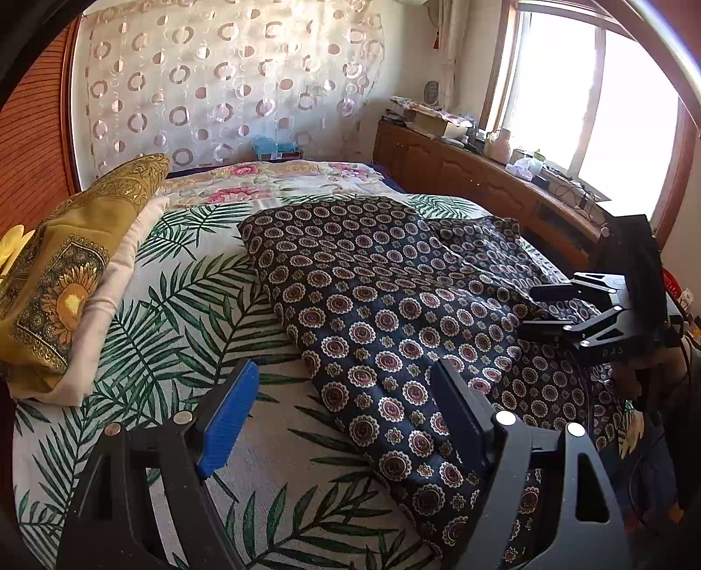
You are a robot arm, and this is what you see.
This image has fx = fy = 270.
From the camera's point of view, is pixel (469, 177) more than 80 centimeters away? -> Yes
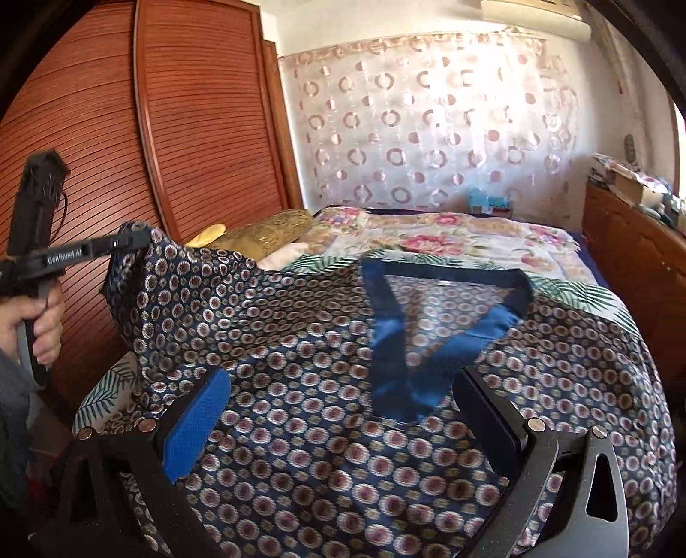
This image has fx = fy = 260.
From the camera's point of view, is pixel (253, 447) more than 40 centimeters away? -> No
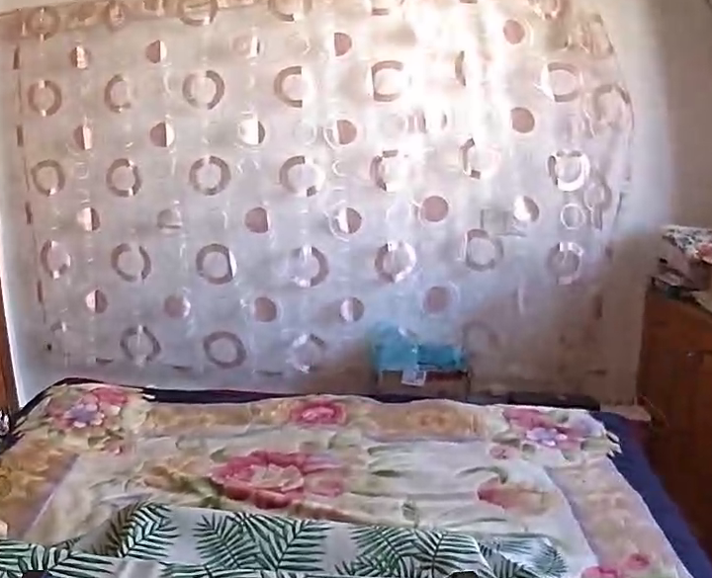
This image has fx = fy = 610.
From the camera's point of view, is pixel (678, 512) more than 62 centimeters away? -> Yes
